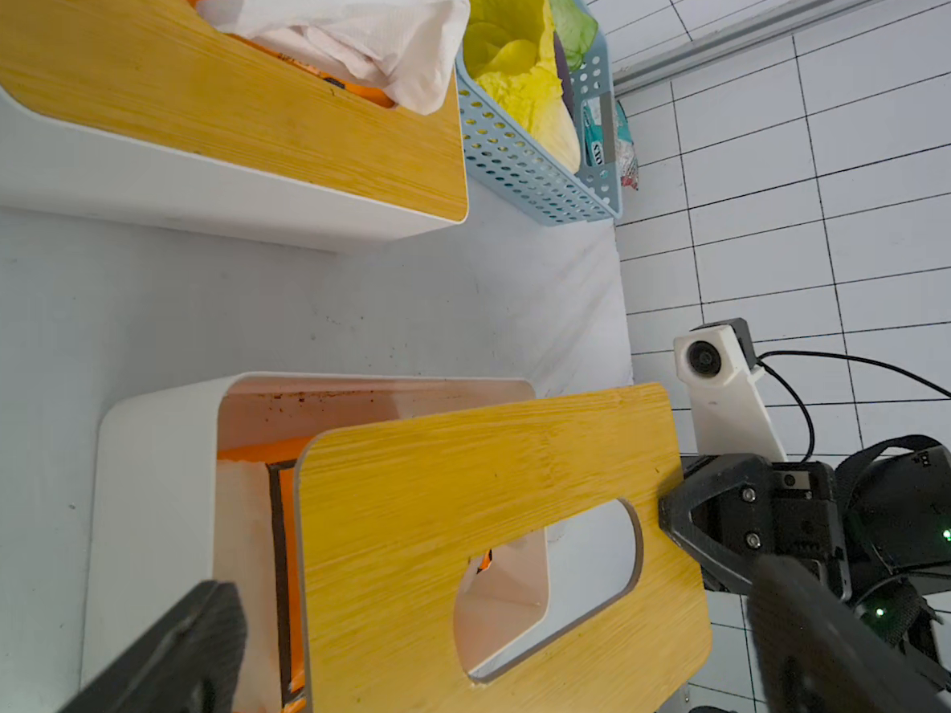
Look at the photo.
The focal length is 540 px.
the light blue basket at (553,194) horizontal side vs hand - right
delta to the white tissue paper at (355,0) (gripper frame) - left by 4 centimeters, up by 9 centimeters, forward by 15 centimeters
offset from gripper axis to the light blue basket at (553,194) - right by 8 centimeters, down by 7 centimeters
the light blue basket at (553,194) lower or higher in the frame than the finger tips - higher
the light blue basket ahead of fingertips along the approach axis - 44 centimeters
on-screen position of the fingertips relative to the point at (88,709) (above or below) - above
